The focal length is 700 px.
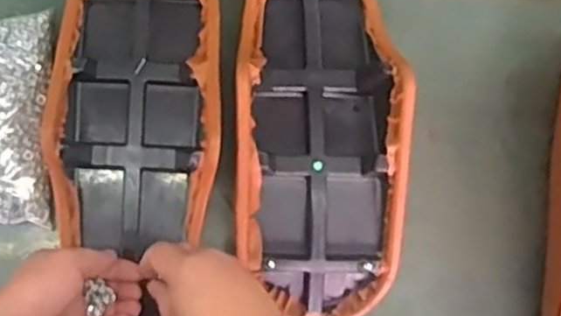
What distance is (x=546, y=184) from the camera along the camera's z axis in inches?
33.90

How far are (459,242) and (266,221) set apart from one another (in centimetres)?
22.3

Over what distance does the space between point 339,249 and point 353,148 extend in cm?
11.0

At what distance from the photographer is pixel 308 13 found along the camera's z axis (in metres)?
0.80

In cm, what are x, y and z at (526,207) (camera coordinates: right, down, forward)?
(27.1, 5.3, 85.3)

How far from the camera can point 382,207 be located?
0.79m

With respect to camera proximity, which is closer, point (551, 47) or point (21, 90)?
point (21, 90)

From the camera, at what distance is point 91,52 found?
0.77 meters

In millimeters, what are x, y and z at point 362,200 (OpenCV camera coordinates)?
(84, 43, 784)

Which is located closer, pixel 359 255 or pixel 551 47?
pixel 359 255

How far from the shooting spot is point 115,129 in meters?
0.77

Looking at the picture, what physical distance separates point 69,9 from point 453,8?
46.7cm

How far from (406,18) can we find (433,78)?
3.16 inches

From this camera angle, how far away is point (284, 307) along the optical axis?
791 mm

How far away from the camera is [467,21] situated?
89.3 cm

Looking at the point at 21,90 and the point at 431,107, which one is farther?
the point at 431,107

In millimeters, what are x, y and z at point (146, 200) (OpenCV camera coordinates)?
(-150, 46, 768)

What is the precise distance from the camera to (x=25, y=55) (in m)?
0.78

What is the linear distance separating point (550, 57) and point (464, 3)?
11.9 cm

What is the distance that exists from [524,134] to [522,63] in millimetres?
88

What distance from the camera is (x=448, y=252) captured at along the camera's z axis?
2.751 feet
